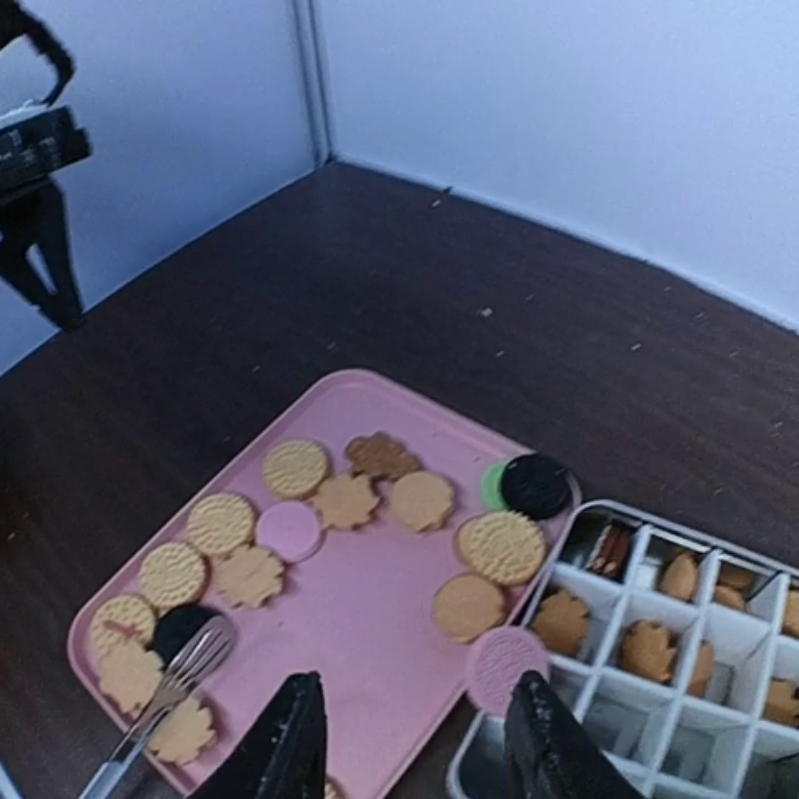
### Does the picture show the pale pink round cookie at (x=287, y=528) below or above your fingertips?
Above

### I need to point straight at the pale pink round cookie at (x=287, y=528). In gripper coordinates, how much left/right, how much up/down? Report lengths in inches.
Left by 3.1 inches, down by 5.3 inches

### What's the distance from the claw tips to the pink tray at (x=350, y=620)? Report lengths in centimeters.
24.1 centimeters

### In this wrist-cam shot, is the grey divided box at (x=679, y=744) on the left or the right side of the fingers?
Right

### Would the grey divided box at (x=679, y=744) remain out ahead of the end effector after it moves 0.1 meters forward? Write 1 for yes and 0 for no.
0

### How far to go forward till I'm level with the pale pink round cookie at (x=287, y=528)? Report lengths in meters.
0.229 meters

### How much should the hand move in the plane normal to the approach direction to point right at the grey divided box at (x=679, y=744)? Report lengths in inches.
Right by 5.8 inches, down by 7.1 inches

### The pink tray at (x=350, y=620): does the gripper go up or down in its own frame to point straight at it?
Down

